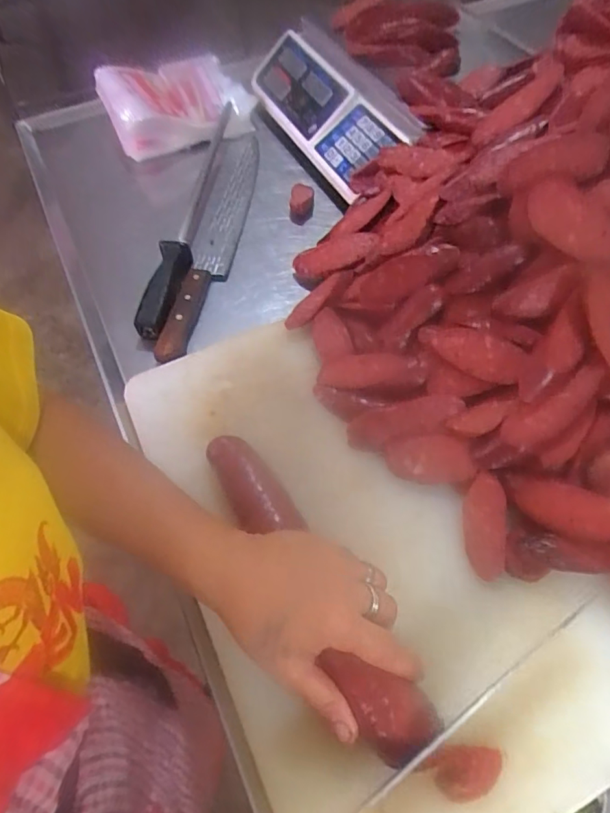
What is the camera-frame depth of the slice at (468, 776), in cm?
32.3
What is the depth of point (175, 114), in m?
0.697
